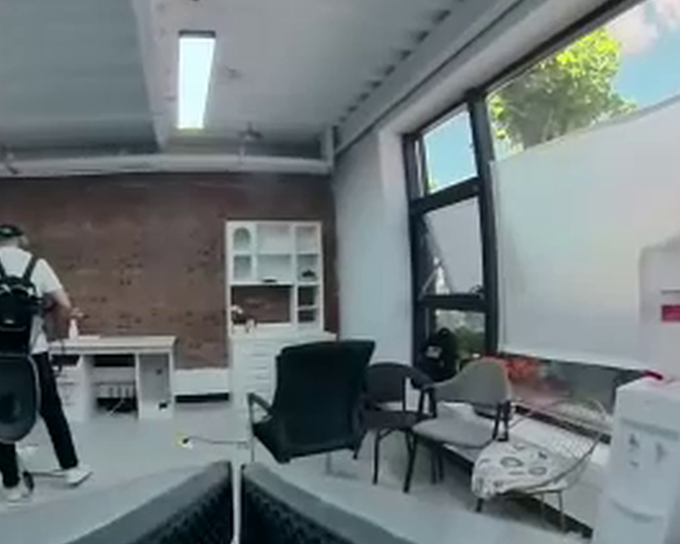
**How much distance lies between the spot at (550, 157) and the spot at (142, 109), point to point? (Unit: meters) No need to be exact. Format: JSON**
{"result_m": 3.6}

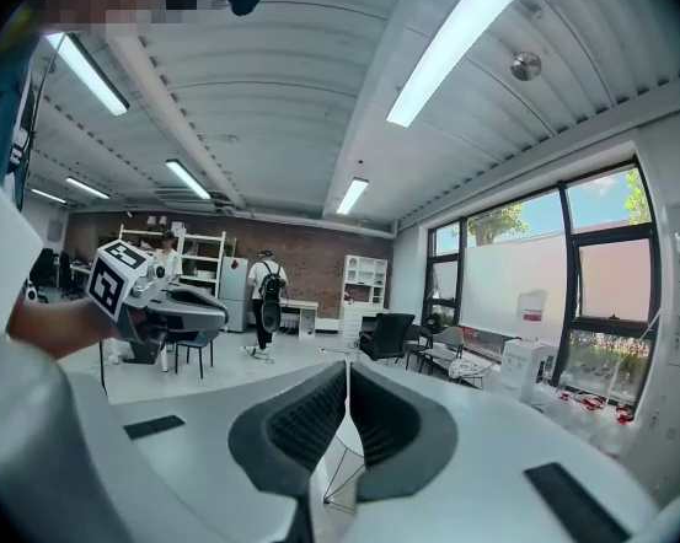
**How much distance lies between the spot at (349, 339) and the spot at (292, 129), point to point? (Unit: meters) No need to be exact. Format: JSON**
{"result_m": 4.3}

